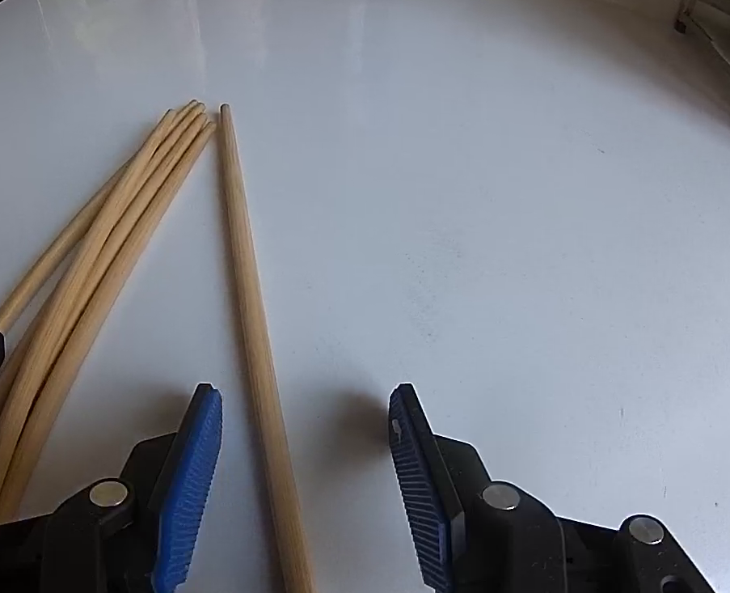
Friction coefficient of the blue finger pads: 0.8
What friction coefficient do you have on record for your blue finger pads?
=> The blue finger pads have a friction coefficient of 0.8.
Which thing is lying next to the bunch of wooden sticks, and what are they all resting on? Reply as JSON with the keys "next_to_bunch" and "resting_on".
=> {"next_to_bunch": "a separate wooden stick", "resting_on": "a white surface"}
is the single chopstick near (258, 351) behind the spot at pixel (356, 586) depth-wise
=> yes
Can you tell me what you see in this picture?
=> My two gripper fingers with blue ribbed pads are open on either side of a lone wooden stick on a glossy white surface, with a bunch of similar sticks to the left.
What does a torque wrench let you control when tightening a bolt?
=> How much torque is applied
